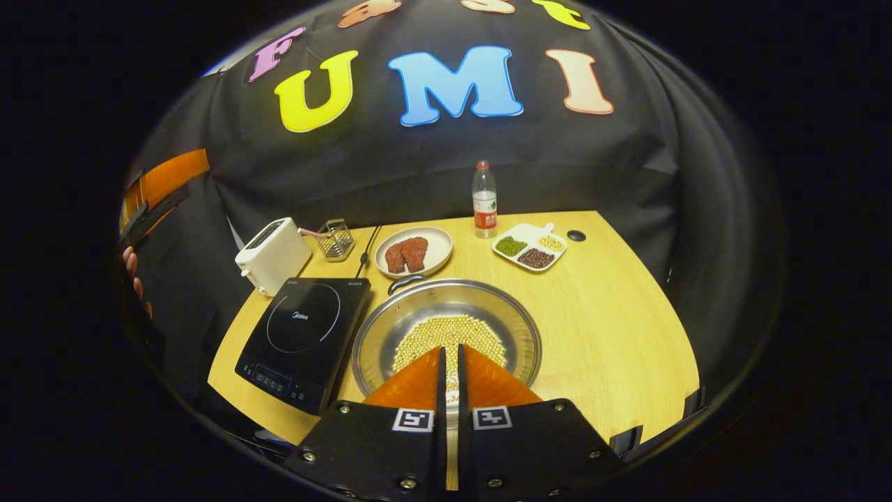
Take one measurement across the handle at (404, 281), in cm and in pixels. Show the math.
True size ~ 8.4 cm
Edges: (387, 290), (422, 274)
Size in pixels = sqrt((422 - 387)**2 + (290 - 274)**2) = 38 px
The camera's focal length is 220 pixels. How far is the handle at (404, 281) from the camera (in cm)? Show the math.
Depth = focal length * true size / size in pixels = 220 * 8.4 / 38 = 48.6 cm
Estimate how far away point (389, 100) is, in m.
0.452
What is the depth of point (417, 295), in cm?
38.7
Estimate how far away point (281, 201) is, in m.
0.636
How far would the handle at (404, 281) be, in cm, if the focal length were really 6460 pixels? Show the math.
Depth = focal length * true size / size in pixels = 6460 * 8.4 / 38 = 1428.0 cm
